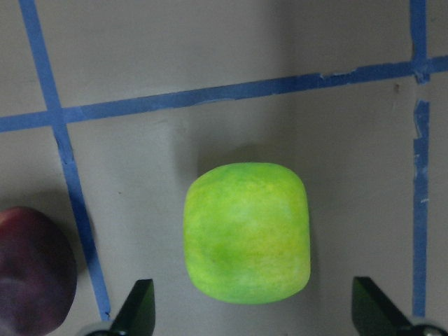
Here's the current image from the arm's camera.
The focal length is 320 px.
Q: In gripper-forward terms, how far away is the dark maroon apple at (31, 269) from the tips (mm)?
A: 27mm.
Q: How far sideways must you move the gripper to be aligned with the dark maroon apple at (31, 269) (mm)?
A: 126mm to the left.
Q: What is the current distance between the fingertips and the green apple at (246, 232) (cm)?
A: 2.7cm.
